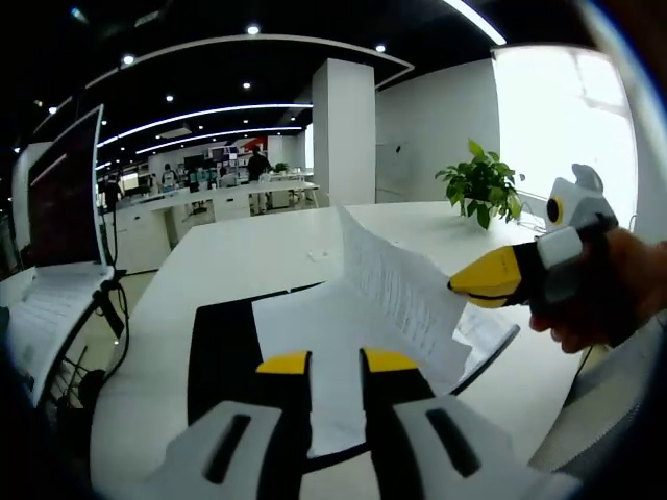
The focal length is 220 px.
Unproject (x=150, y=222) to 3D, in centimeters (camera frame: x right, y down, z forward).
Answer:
(-206.0, -30.4, 177.8)

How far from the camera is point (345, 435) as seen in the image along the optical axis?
0.508ft

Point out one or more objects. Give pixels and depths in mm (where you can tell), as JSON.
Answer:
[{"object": "page", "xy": [401, 296]}, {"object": "potted plant", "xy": [480, 186], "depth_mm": 706}, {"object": "folder", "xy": [219, 353], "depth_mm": 253}]

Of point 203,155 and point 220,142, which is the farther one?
point 220,142

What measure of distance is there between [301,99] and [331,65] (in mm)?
2774

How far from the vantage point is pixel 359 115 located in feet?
8.642

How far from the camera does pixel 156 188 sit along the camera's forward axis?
4257 mm

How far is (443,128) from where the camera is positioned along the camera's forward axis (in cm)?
241.6

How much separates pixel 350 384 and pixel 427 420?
198 millimetres

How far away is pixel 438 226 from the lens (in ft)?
2.701

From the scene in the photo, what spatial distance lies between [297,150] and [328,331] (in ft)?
22.299

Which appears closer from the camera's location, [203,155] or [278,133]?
[203,155]

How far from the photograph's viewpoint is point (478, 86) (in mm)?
1700

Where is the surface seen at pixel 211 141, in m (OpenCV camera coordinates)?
(-3.789, -3.296, 5.278)

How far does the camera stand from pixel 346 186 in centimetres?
295.8

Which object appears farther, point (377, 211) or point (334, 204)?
point (334, 204)

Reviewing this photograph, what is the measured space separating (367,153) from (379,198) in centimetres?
114.2

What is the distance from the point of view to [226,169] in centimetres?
436.3
